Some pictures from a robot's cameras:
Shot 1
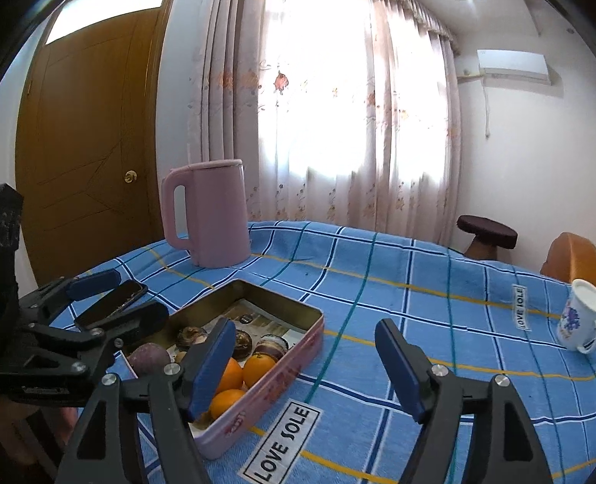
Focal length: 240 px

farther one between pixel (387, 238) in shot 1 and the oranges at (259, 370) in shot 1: Pixel (387, 238) in shot 1.
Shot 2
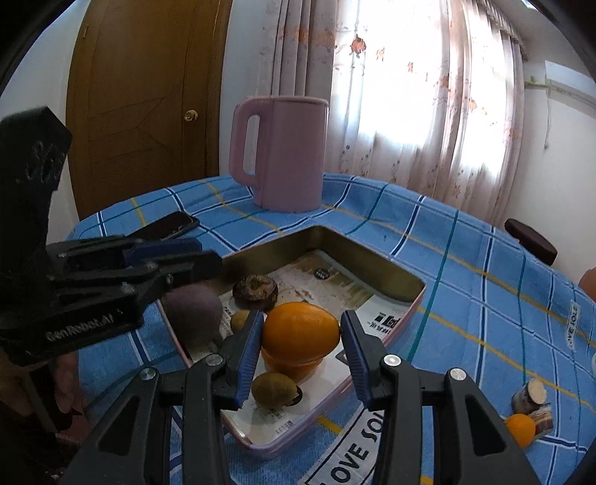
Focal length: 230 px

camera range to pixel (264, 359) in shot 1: 0.200 m.
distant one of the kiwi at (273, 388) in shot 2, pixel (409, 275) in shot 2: Pixel (409, 275) in shot 2.
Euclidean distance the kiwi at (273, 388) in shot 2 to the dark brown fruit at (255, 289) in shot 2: 0.096 m.
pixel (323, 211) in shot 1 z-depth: 1.338 m.
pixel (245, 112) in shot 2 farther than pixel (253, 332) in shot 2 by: 0.212 m.
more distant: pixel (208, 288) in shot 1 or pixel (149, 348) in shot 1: Pixel (208, 288) in shot 1.
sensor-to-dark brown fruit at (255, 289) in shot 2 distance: 0.202 m.
